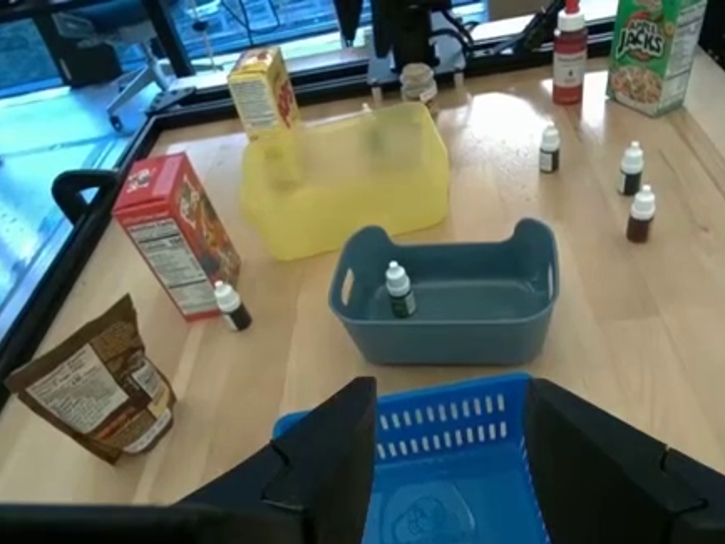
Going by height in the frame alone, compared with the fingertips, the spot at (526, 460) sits lower.
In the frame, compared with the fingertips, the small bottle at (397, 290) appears higher.
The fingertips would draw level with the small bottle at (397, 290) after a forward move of 29.4 centimetres.
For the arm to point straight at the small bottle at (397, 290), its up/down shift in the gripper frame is 7.3 centimetres down.
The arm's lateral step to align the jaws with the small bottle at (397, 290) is 1.2 centimetres left.
